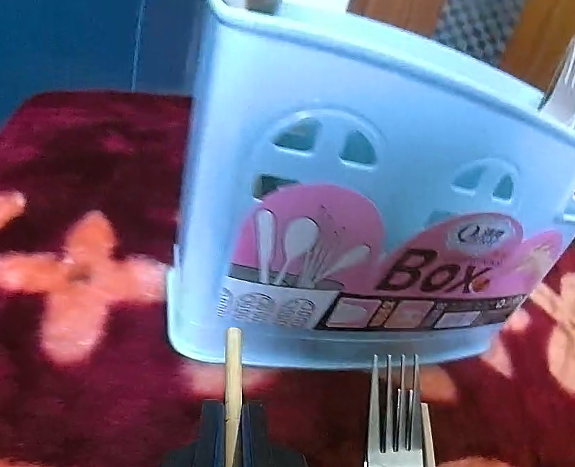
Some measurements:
Question: Quick one: depth of point (511, 346)?
a) 0.243 meters b) 0.383 meters
Answer: a

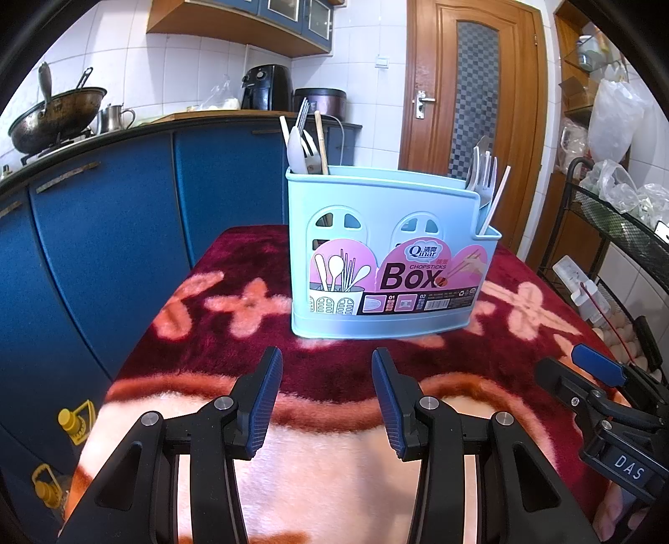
Question: Quick one: depth of point (472, 384)?
a) 0.351 meters b) 0.177 meters c) 0.494 meters d) 0.249 meters
Answer: b

